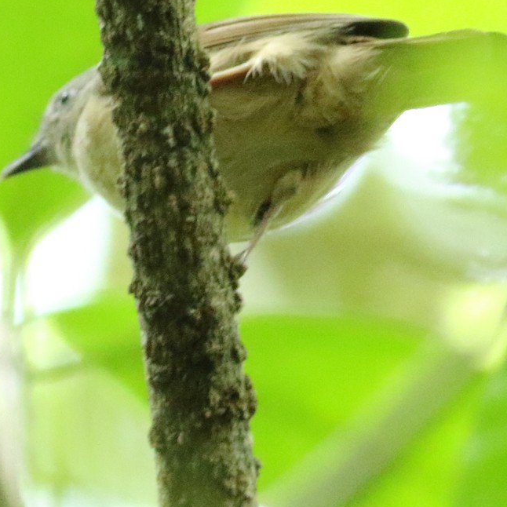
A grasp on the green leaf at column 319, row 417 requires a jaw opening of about 2.2in.
